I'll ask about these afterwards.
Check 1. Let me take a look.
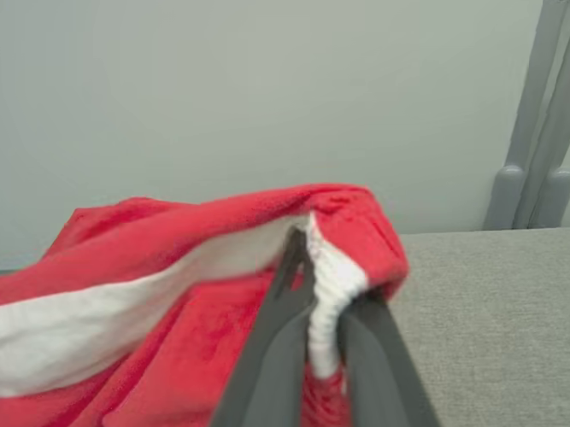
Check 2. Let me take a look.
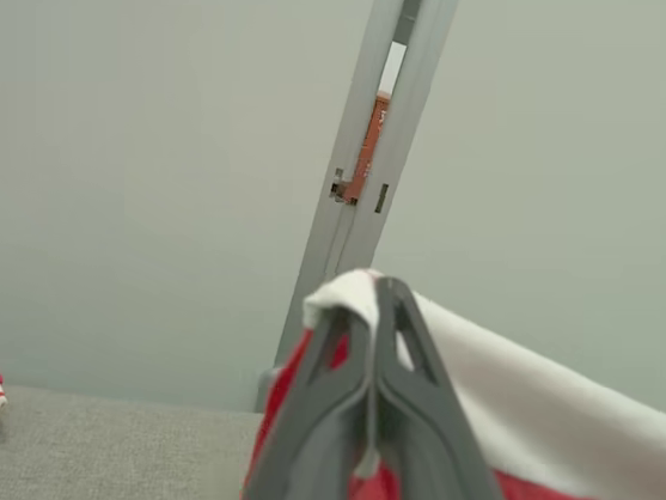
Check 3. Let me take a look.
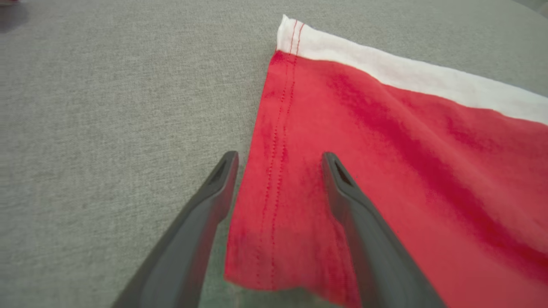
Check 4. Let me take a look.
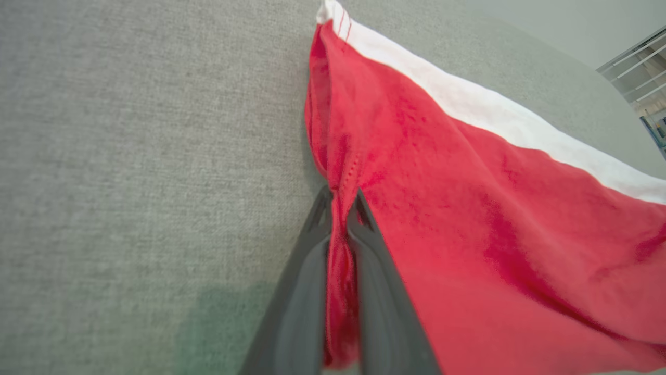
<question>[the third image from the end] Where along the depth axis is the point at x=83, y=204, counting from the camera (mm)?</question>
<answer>About 625 mm.</answer>
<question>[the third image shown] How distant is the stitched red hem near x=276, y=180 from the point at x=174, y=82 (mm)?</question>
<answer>About 94 mm.</answer>
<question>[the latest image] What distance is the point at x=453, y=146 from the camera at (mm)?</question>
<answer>About 143 mm.</answer>
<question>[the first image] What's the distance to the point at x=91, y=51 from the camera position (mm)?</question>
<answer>About 537 mm.</answer>
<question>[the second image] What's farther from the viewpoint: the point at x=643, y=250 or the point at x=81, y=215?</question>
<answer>The point at x=643, y=250.</answer>
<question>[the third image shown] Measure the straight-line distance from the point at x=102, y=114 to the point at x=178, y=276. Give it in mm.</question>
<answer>About 113 mm.</answer>
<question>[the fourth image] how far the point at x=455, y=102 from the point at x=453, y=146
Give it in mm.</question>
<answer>About 47 mm.</answer>
